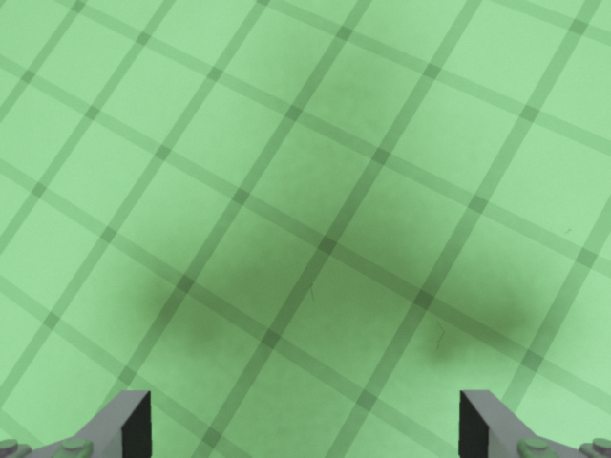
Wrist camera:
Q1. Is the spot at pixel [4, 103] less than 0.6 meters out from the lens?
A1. yes

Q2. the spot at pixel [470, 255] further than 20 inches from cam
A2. no

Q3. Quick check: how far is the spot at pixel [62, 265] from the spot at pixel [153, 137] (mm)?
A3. 73

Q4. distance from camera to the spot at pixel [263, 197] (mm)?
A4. 241

